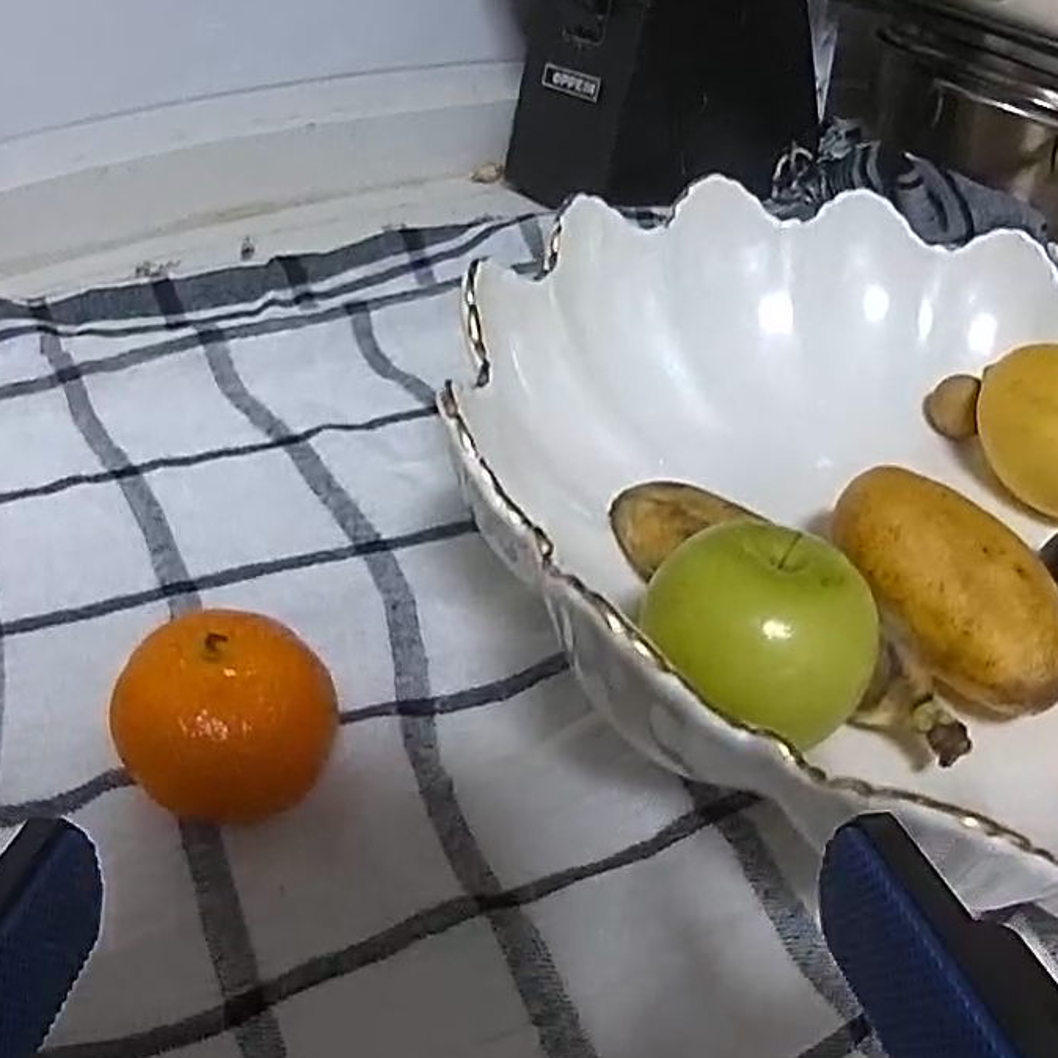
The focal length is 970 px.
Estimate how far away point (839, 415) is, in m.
0.316
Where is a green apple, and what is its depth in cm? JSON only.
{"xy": [760, 630], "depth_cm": 17.3}
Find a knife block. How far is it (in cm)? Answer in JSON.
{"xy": [664, 19], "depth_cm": 39.5}
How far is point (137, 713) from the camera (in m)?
0.187
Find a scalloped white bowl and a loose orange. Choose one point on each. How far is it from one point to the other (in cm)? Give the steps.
Scalloped white bowl: at (760, 286), depth ≈ 31.8 cm
Loose orange: at (223, 713), depth ≈ 18.4 cm
Difference across the image ≈ 19.5 cm
Depth difference = 31.8 − 18.4 = 13.4 cm
Total distance = √(difference across the image² + depth difference²) = √(19.5² + 13.4²) = 23.7 cm
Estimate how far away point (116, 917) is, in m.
0.182
